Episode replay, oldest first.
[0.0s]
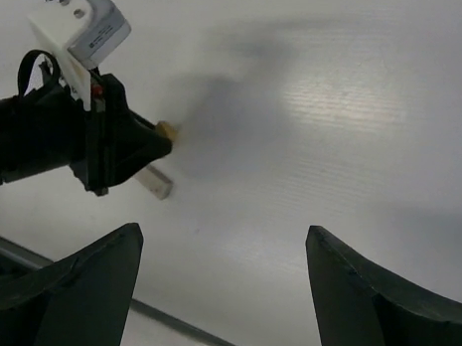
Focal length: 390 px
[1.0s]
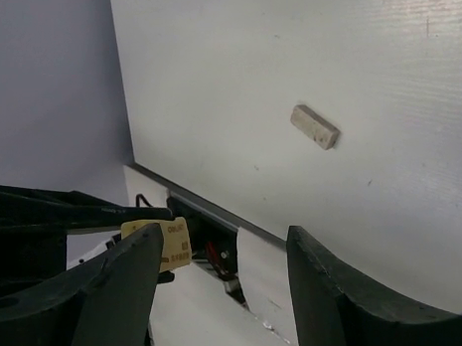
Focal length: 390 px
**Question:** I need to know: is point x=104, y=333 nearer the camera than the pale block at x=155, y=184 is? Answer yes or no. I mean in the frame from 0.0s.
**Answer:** Yes.

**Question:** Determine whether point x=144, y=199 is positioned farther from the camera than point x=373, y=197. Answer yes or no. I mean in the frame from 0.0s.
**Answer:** Yes.

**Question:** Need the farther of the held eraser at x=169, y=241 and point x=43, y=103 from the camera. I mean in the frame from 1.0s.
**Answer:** Point x=43, y=103.

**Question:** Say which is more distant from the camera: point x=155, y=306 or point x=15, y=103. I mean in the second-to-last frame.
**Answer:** Point x=155, y=306.

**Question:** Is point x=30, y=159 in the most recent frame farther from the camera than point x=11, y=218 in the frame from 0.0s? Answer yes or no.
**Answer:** Yes.

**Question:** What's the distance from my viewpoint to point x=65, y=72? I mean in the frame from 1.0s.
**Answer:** ~742 millimetres.

